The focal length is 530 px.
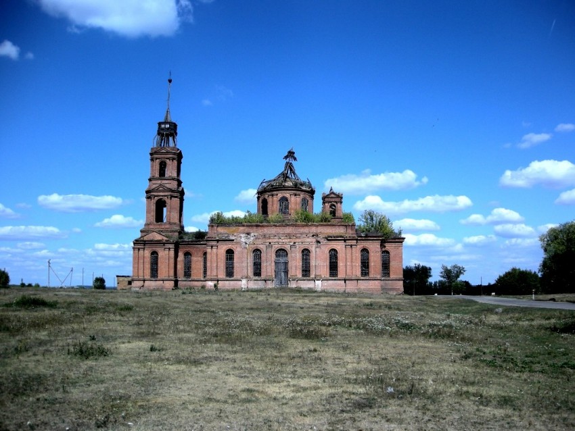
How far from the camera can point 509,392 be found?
12.9 m

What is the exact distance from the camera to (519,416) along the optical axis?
432 inches

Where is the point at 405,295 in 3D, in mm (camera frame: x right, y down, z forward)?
(11870, 8061, 53344)

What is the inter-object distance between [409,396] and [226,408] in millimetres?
4220

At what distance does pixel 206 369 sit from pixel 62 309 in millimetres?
15977

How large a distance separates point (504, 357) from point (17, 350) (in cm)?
1531

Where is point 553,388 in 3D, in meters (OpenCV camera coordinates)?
(6.60, 4.31, 13.18)

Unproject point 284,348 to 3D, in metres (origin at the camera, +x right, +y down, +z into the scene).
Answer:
(-0.11, 4.62, 18.45)

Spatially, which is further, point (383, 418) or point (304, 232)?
point (304, 232)

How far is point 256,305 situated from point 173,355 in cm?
1680

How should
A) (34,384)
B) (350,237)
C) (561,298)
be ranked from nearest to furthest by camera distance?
(34,384) < (561,298) < (350,237)

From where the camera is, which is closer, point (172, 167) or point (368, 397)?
point (368, 397)

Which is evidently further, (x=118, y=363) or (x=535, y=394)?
(x=118, y=363)

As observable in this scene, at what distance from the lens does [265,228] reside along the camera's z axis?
181ft

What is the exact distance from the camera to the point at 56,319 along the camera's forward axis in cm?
2289

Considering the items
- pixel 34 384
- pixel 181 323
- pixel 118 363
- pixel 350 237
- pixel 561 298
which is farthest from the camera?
pixel 350 237

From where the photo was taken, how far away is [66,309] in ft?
90.8

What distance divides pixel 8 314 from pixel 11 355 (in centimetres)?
1016

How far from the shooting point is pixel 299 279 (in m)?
54.4

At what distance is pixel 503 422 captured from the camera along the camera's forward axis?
10586mm

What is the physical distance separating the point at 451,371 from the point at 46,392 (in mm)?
10532

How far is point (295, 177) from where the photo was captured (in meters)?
64.8

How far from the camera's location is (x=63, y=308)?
28.0 meters
